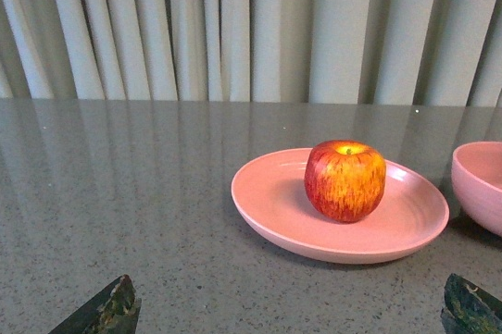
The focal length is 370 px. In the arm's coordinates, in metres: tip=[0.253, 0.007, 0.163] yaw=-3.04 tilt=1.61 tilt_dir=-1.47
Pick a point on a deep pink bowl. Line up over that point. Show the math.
Deep pink bowl: pixel (501, 192)
Spot straight below the gripper: below the image
Error right in the image ~ 0.181 m
Error up in the image ~ 0.165 m
Image right, in the arm's axes = (cos(yaw), sin(yaw)) = (cos(-3.04), sin(-3.04)) = (-0.995, -0.101)
Image up, in the arm's axes = (-sin(yaw), cos(yaw)) = (0.101, -0.995)
Move = error right * image right + error up * image up = 0.181 * (-0.995, -0.101) + 0.165 * (0.101, -0.995) = (-0.163, -0.182) m
Target = tip + move = (0.253, 0.007) + (-0.163, -0.182) = (0.090, -0.175) m
Length of the move = sqrt((-0.163)**2 + (-0.182)**2) = 0.244 m
Lined up before the move (within 0.02 m)? 0.244 >= 0.02, so no
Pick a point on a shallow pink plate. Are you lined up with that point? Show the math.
Shallow pink plate: pixel (268, 197)
Spot straight below the gripper: below the image
Error right in the image ~ 0.014 m
Error up in the image ~ 0.251 m
Image right, in the arm's axes = (cos(yaw), sin(yaw)) = (cos(-3.04), sin(-3.04)) = (-0.995, -0.101)
Image up, in the arm's axes = (-sin(yaw), cos(yaw)) = (0.101, -0.995)
Move = error right * image right + error up * image up = 0.014 * (-0.995, -0.101) + 0.251 * (0.101, -0.995) = (0.011, -0.251) m
Target = tip + move = (0.253, 0.007) + (0.011, -0.251) = (0.264, -0.244) m
Length of the move = sqrt(0.011**2 + (-0.251)**2) = 0.251 m
Lined up (within 0.02 m)? 0.251 >= 0.02, so no
